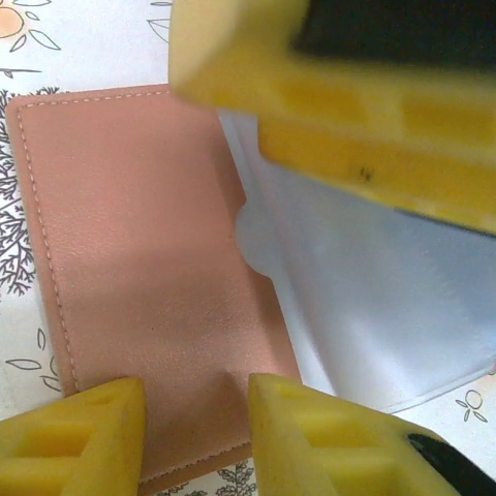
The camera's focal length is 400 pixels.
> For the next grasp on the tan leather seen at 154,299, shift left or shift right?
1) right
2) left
2) left
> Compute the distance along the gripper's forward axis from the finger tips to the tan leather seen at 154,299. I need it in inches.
0.7 in
